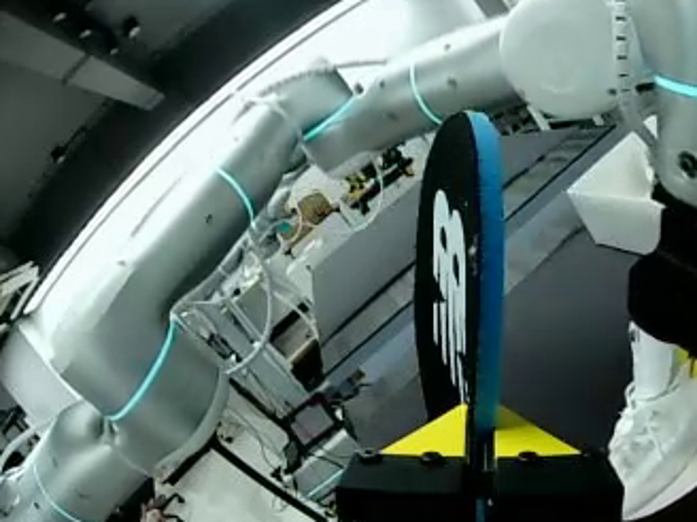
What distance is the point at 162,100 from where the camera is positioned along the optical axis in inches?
175.94

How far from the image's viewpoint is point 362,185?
13.664 ft

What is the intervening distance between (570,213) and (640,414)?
806 millimetres

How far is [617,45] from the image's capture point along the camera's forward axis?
0.194 metres

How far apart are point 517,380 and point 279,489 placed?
1566mm

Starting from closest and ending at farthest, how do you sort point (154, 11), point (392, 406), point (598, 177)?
point (598, 177) → point (392, 406) → point (154, 11)

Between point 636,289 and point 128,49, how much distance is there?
15.275 feet

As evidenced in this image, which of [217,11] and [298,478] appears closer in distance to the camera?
[298,478]

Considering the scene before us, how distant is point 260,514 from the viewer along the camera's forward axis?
2.699 metres

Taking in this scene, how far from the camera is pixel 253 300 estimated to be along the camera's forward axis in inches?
178.65

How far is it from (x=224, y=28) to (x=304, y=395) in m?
3.998

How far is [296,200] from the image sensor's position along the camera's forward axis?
15.198 ft

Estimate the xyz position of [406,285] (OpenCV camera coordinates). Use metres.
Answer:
(0.192, 0.081, 1.469)

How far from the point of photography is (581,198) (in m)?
0.767

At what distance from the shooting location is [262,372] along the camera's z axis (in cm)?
214.4

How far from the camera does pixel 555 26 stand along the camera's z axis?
224 mm

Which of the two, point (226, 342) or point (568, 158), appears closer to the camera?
point (568, 158)

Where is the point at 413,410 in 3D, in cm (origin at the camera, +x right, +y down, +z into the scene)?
(12.2, 31.1, 88.6)

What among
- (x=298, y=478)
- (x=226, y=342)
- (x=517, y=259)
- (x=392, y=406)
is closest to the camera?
(x=392, y=406)

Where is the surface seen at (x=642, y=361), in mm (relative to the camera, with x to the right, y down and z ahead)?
(254, 95, 325)

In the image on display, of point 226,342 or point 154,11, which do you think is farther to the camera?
point 154,11

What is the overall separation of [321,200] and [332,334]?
315.6cm

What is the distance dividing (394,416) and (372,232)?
1.552 meters
